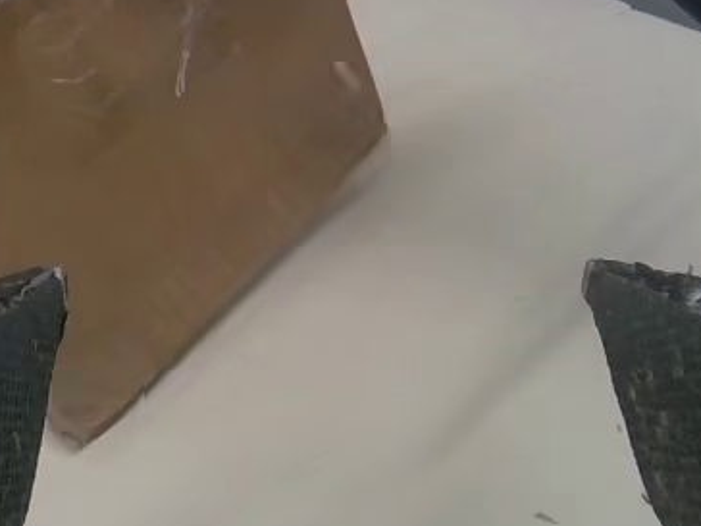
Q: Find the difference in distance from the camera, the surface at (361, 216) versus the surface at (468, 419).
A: 8.8 cm
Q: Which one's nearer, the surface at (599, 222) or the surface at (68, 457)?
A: the surface at (68, 457)
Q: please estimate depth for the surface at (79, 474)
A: 23.0 cm
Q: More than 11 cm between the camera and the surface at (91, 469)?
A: yes
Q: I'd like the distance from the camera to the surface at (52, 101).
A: 21.6 cm
